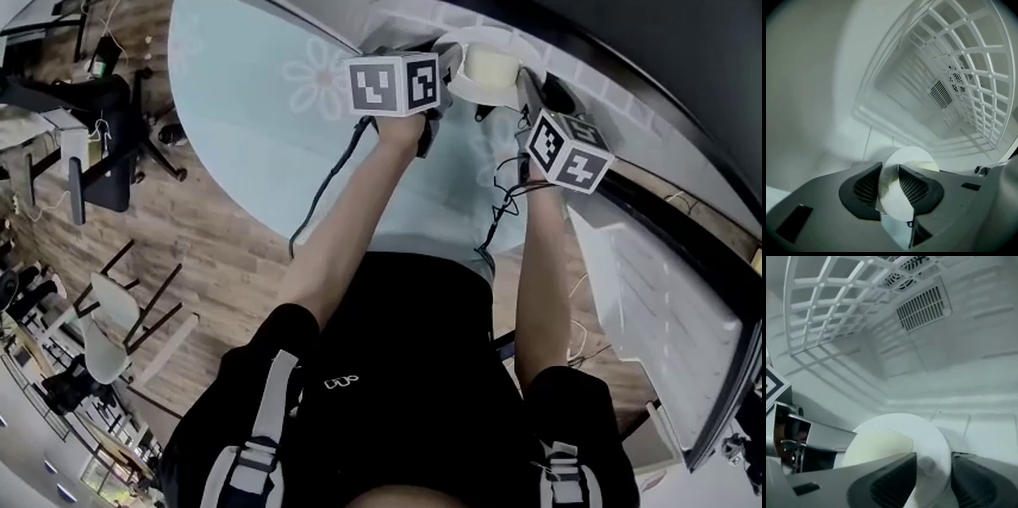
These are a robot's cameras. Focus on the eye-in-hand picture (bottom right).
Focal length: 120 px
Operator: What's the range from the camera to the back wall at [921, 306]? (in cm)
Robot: 17.6 centimeters.
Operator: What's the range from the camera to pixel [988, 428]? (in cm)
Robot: 9.9 centimeters.
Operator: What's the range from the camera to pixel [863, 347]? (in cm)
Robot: 30.2 centimeters.
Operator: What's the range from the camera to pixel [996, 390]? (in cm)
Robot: 12.9 centimeters.
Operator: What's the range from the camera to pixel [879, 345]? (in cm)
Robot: 28.0 centimeters.
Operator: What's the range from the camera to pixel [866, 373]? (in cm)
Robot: 30.5 centimeters.
